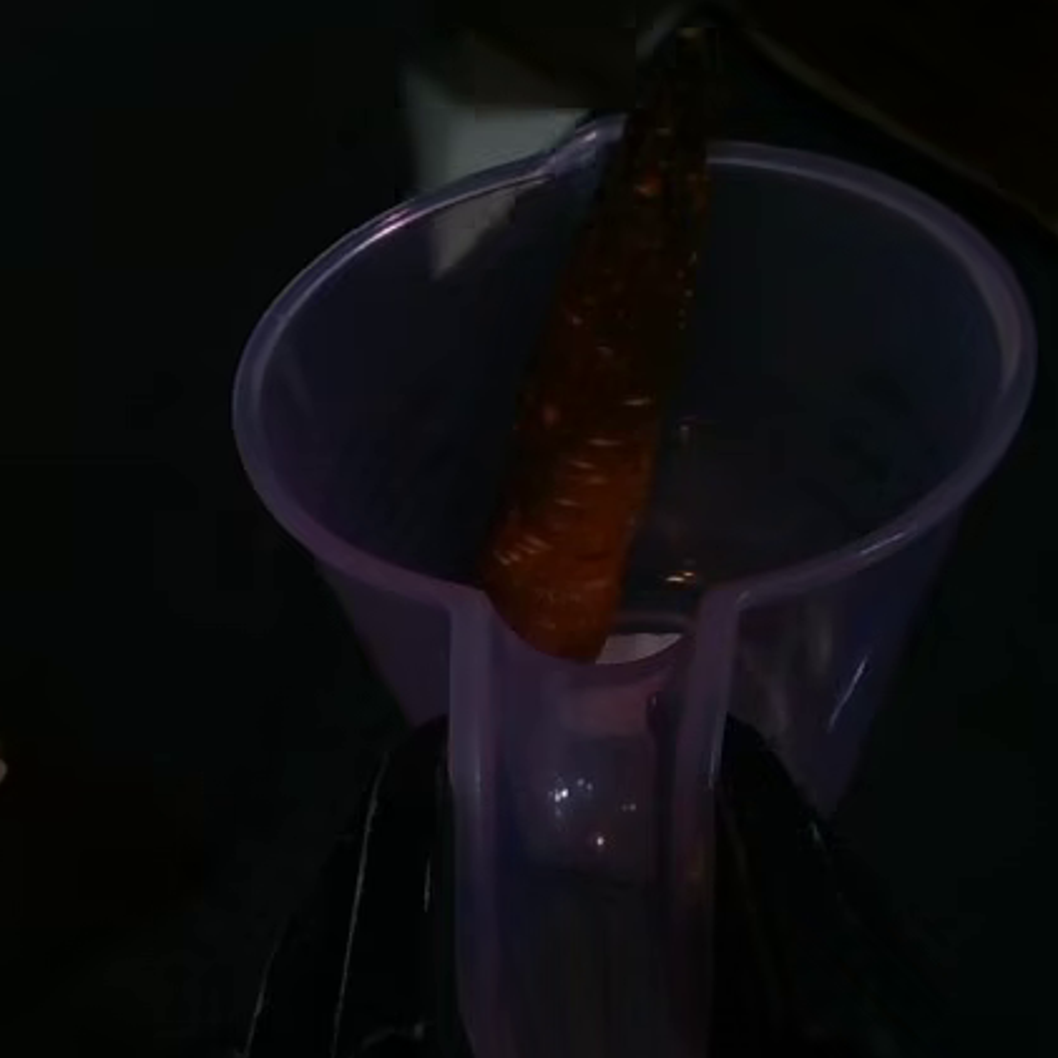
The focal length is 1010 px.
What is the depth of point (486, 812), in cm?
8.4
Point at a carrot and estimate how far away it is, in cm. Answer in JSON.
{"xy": [599, 400], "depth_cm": 10.8}
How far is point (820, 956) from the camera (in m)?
0.07
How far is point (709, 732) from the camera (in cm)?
8.6
